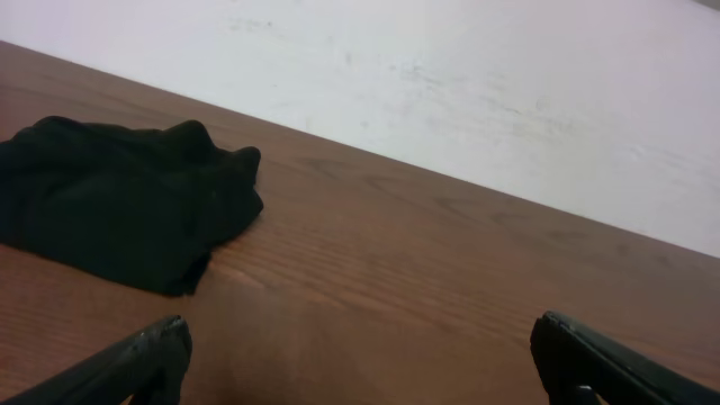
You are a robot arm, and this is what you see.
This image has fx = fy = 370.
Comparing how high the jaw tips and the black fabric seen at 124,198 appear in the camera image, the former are lower.
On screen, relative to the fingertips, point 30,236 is higher.
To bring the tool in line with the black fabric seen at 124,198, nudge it left.
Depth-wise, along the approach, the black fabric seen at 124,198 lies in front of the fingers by 18.6 cm.
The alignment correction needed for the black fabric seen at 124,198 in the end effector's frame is 18.7 cm to the left and 5.0 cm down.
